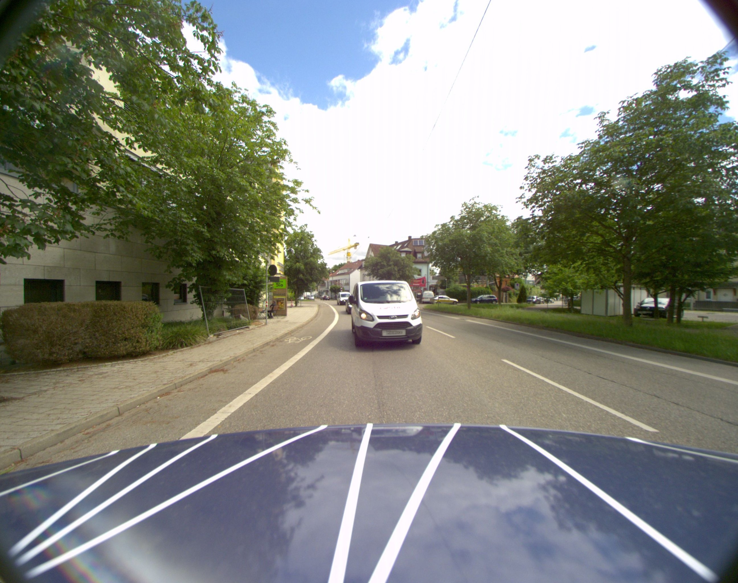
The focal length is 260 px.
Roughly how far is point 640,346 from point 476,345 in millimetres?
4766

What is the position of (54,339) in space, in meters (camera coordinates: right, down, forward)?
(-6.74, 0.96, 5.52)

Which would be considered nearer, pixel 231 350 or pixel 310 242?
pixel 231 350

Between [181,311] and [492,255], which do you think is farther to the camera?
[492,255]

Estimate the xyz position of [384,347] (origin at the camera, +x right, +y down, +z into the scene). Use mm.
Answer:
(436, 1615, 7887)

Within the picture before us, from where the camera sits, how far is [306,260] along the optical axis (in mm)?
32808

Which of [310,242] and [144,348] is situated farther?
[310,242]

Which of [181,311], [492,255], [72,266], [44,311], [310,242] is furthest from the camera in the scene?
[310,242]

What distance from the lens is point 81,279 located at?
24.5 feet

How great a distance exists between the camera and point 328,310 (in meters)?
26.3

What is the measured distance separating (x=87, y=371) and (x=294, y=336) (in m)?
6.16

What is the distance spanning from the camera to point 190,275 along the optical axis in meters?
9.01

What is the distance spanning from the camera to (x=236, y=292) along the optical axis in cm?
1446

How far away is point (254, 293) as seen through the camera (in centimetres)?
1498

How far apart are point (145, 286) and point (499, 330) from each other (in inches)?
569

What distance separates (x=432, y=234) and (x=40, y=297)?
68.0 ft

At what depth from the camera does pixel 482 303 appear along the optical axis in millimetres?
32107

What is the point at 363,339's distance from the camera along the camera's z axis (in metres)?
7.00

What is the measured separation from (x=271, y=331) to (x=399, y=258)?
30.0 meters

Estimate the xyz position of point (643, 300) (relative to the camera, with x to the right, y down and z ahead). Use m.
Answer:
(21.98, 0.46, 20.87)

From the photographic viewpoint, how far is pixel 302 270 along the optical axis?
31720 millimetres

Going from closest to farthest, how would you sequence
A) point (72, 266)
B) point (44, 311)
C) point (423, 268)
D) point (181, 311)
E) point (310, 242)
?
point (44, 311) → point (72, 266) → point (181, 311) → point (310, 242) → point (423, 268)

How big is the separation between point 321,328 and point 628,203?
1217 cm
